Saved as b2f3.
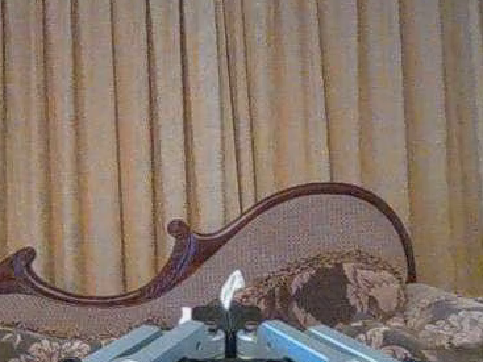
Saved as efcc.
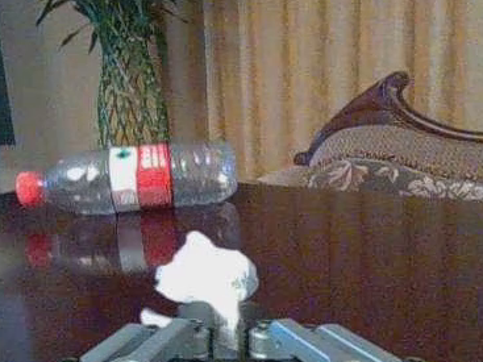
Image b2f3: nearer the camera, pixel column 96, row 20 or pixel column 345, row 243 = pixel column 345, row 243
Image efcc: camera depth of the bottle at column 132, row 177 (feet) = 1.5
